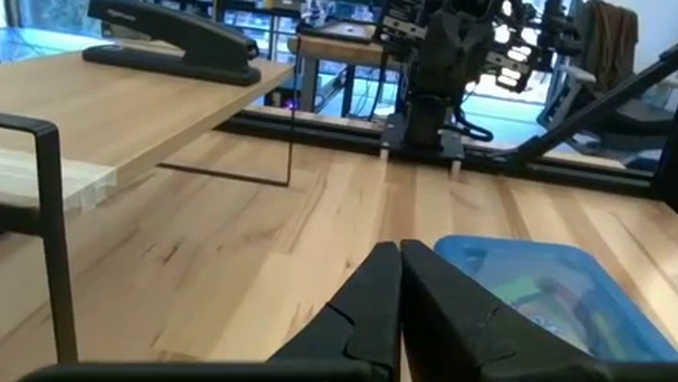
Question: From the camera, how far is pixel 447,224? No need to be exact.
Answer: Roughly 22 in.

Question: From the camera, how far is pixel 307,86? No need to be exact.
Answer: Roughly 79 in.

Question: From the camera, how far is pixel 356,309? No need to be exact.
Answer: Roughly 3 in.

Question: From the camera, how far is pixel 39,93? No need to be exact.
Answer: Roughly 13 in.

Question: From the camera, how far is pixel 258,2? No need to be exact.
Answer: Roughly 147 in.

